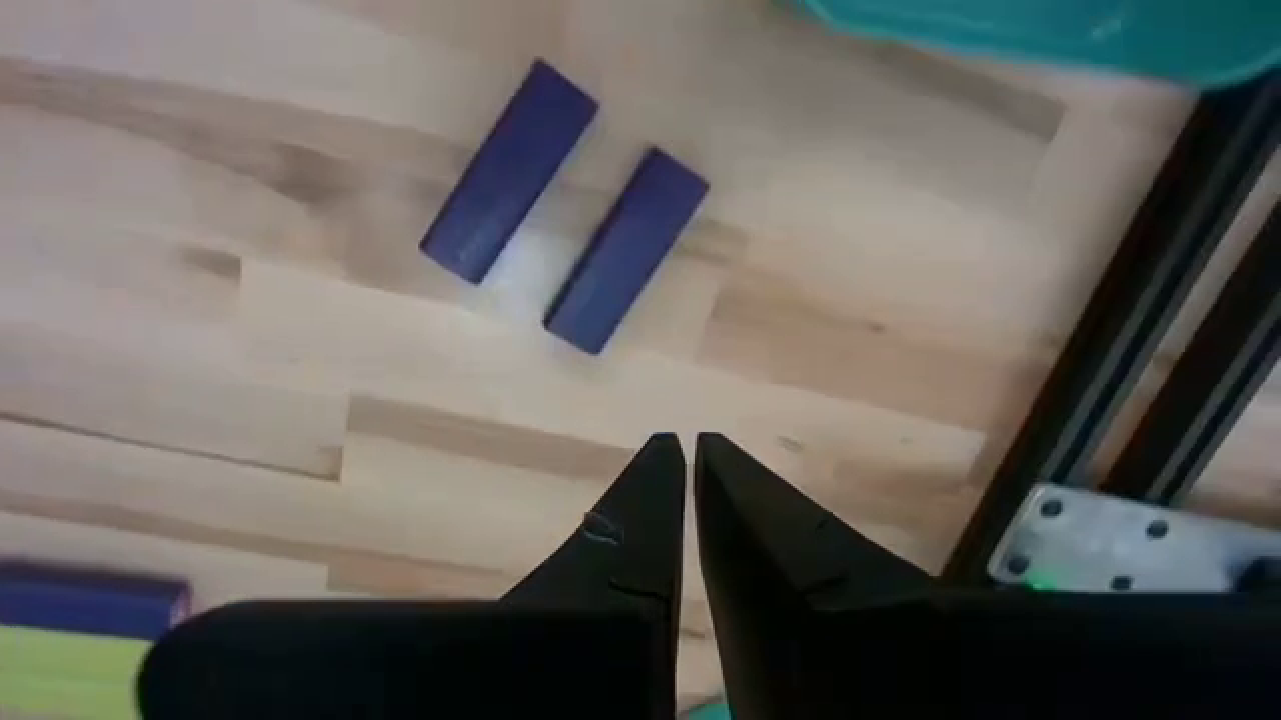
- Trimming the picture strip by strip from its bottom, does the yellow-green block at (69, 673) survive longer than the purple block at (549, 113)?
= no
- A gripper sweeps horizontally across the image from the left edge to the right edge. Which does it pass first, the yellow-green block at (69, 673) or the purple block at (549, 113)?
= the yellow-green block
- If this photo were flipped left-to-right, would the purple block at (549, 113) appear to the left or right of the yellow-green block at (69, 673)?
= left
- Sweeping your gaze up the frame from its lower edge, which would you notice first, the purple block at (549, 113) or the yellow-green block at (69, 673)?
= the yellow-green block
